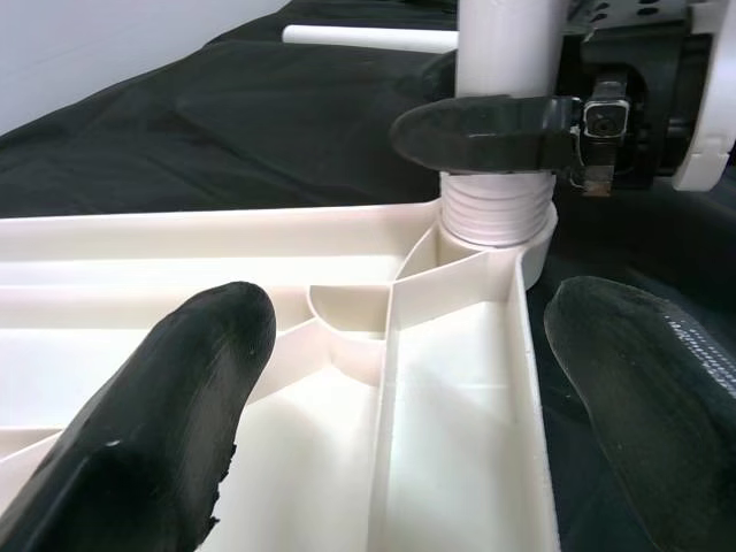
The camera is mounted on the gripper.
i need the depth for the point at (399, 207)
Measure in inches. Leave out the unit.
Answer:
9.0
How far is the point at (481, 512) from me, looking through this camera (inches)? Leave out the unit.
Answer:
5.9
So how far away from us is the point at (573, 334) in this picture (inches)? Leave out the unit.
Answer:
3.6
